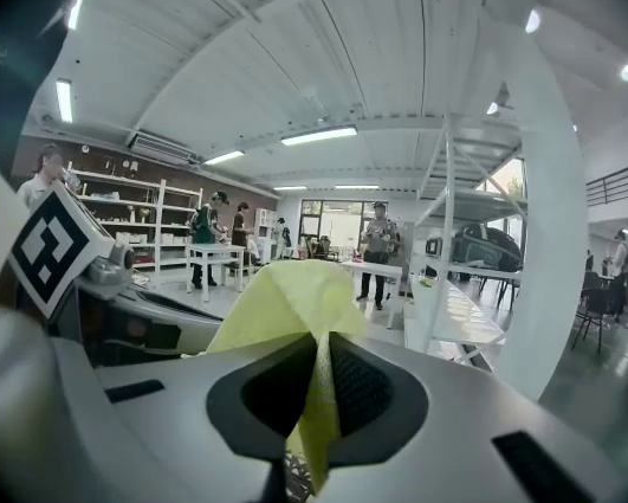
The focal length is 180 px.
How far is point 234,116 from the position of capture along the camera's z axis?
2.381 meters

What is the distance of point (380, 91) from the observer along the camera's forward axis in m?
1.613

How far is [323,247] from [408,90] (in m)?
3.877

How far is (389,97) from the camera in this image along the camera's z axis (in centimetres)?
167.5

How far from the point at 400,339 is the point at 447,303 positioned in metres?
0.767

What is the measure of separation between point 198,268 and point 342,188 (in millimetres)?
4044

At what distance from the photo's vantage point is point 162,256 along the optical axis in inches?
137.12

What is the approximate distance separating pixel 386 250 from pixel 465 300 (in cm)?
146.7

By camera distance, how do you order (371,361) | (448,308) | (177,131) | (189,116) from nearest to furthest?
(371,361), (448,308), (189,116), (177,131)

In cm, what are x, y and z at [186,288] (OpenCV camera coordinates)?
(-220.3, 63.7, 270.2)

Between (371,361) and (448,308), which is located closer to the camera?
(371,361)

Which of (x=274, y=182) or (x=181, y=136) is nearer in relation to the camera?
(x=181, y=136)

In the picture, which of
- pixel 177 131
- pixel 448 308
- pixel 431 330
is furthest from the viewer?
pixel 177 131

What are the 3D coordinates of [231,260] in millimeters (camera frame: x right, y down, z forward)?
(-1409, 164, 2896)

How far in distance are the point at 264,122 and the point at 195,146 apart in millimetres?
2049

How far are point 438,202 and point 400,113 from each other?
6.023 ft

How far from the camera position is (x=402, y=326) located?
7.006 feet

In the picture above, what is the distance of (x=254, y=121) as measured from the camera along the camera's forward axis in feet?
8.324

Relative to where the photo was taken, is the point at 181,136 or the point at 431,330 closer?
the point at 431,330

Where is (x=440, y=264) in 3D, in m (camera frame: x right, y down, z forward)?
(0.675, 0.073, 0.821)

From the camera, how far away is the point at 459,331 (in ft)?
2.859

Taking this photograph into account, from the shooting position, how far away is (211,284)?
304.1 centimetres

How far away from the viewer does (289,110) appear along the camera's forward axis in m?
2.238
